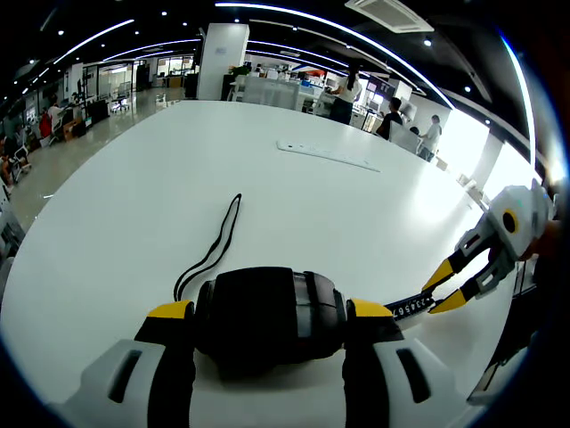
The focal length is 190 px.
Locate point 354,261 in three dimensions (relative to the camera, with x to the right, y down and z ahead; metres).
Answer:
(0.091, 0.053, 0.203)

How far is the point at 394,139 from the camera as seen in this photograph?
1151 millimetres

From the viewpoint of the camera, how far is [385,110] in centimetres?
280.8

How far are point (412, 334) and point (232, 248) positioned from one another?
22.5 cm

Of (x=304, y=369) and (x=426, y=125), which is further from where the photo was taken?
(x=426, y=125)

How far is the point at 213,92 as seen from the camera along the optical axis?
4028mm

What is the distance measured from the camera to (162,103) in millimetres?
3363

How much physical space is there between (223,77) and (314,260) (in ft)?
17.681

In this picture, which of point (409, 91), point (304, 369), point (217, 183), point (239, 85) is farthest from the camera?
point (409, 91)

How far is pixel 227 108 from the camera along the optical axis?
660mm

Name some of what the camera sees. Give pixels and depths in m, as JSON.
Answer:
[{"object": "black rounded tape measure case", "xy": [263, 289], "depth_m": 0.082}]

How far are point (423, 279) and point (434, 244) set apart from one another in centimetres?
12.1

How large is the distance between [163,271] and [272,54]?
6.890 m

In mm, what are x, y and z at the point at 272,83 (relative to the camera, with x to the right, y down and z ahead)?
(-35, -1094, 1280)

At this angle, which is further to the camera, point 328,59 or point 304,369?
point 328,59

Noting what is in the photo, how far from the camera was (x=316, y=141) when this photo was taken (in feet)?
1.670

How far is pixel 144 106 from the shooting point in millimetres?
3181

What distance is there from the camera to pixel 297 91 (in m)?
1.313
